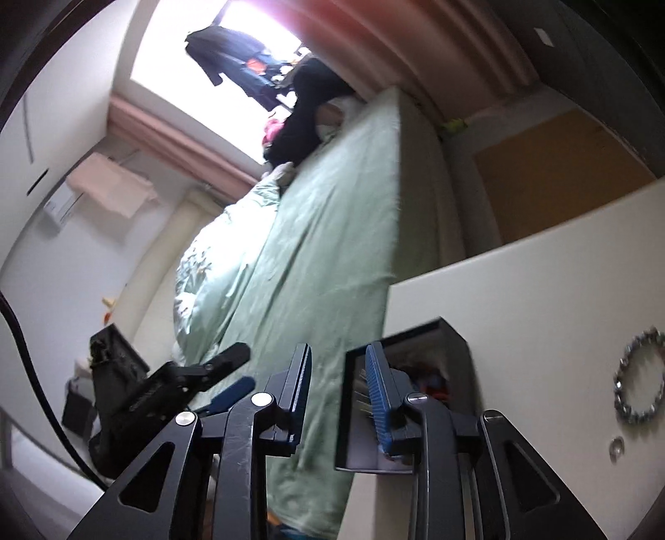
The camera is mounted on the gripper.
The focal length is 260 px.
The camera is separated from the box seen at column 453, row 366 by 16.0 cm.
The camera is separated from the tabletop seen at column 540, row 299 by 16.7 cm.
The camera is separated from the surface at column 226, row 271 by 97.6 cm.
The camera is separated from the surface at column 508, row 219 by 70.9 cm.
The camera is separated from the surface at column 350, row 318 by 36.1 cm.
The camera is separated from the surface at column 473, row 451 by 5.8 cm.
